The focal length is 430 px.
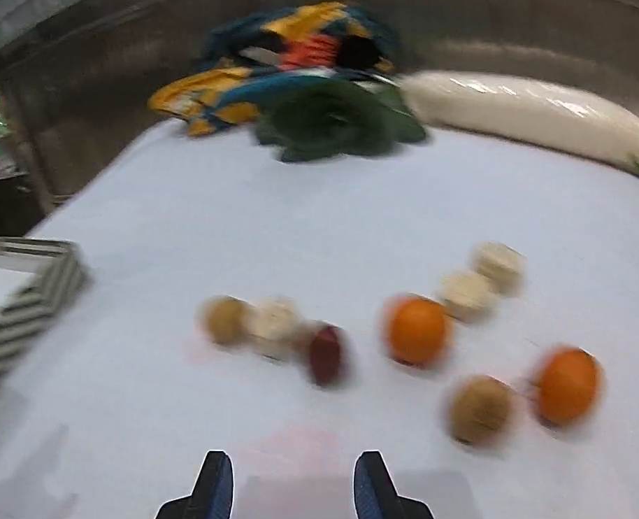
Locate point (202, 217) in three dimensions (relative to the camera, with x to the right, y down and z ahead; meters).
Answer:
(-0.094, -0.037, 0.345)

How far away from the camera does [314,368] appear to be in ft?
0.606

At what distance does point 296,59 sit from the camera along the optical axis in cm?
56.6

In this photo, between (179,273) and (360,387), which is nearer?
(360,387)

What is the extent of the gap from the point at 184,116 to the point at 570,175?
0.459 meters

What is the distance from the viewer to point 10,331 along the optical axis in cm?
22.4

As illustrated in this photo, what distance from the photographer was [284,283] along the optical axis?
257 millimetres

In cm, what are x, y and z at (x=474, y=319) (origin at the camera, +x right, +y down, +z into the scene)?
(8.1, 2.8, 21.4)

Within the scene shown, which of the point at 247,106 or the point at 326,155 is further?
the point at 247,106

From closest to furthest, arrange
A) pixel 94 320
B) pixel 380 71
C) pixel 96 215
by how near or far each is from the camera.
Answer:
pixel 94 320
pixel 96 215
pixel 380 71

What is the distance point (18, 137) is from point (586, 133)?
1.329 m

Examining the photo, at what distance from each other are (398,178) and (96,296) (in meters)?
0.254

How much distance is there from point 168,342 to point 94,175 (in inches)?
38.43

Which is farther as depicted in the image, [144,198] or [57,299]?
[144,198]

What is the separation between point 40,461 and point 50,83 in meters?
1.023

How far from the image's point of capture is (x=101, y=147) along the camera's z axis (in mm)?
945

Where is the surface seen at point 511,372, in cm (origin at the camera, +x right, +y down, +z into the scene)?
(9.2, 4.9, 18.5)

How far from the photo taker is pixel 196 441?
0.172 metres

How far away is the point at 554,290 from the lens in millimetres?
228

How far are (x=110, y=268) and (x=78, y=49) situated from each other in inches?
30.49

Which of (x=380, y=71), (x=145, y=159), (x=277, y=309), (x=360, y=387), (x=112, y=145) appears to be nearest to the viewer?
(x=360, y=387)

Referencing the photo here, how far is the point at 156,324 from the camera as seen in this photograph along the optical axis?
0.241 m

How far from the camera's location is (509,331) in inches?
8.12
